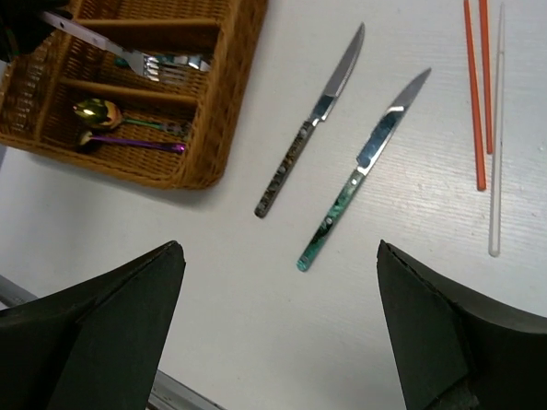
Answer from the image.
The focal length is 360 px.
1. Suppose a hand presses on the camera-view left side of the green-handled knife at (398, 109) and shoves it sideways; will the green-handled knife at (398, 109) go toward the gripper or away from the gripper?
away from the gripper
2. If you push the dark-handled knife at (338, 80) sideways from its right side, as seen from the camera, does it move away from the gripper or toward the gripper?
toward the gripper
